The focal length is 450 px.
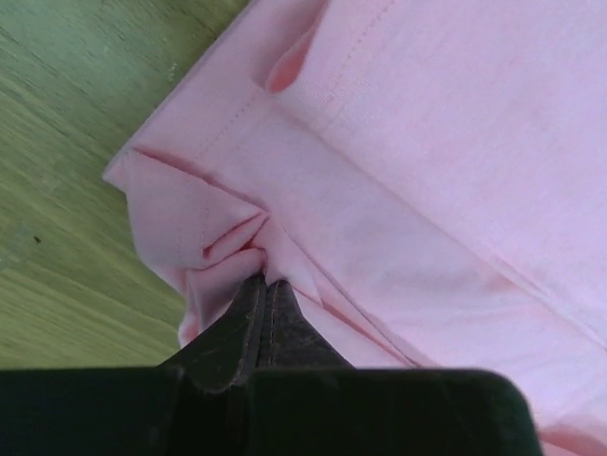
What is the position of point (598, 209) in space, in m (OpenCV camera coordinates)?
(0.114, -0.007, 0.175)

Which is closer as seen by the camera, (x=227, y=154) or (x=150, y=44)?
(x=150, y=44)

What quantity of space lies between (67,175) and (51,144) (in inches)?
0.41

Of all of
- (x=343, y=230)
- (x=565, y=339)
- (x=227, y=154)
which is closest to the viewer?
(x=227, y=154)

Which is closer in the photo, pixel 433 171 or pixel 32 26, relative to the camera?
pixel 32 26

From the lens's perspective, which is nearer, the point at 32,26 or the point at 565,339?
the point at 32,26

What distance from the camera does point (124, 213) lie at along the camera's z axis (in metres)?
0.144

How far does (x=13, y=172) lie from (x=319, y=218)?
9.9 cm

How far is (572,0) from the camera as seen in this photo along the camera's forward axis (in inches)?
5.19

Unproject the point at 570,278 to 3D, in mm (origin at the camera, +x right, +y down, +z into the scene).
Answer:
(114, 21, 192)

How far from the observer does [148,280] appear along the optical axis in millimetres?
160

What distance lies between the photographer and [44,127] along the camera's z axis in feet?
0.413

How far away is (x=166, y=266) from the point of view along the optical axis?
15.3 cm

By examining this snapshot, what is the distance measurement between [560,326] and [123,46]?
215 mm

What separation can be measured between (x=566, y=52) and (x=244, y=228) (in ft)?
0.380

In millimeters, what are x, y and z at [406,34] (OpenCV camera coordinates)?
(30, -56, 130)

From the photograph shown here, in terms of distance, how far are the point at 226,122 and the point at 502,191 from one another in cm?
10.2

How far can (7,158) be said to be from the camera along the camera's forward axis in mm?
129

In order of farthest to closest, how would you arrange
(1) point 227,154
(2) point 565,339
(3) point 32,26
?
1. (2) point 565,339
2. (1) point 227,154
3. (3) point 32,26

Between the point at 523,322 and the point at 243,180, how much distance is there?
5.69 inches

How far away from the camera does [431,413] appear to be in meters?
0.032

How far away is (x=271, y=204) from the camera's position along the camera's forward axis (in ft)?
0.503

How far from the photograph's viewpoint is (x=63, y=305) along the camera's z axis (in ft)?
0.525
